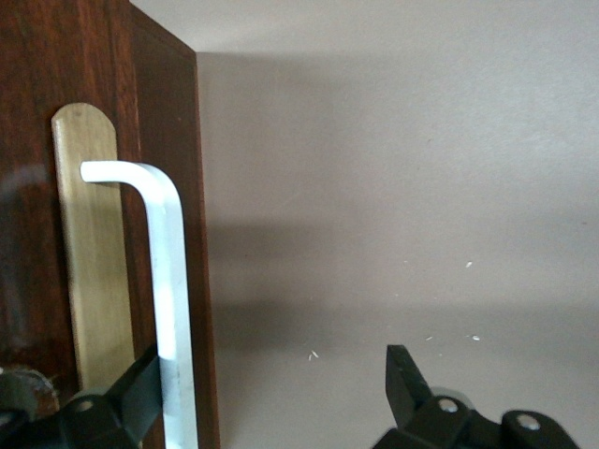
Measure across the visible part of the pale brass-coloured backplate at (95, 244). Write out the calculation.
Real size ≈ 2.4 cm
Edges: (65, 248), (124, 242)
Apparent size = sqrt((124 - 65)^2 + (248 - 242)^2) = 59 px
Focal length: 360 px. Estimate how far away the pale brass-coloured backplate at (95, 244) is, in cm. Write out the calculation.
Depth = focal length * real size / apparent size = 360 * 2.4 / 59 = 14.6 cm
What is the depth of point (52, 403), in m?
0.130
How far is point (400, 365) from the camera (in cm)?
13.2
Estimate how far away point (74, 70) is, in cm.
14.0
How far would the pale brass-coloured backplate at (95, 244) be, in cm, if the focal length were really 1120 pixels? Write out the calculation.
Depth = focal length * real size / apparent size = 1120 * 2.4 / 59 = 45.6 cm
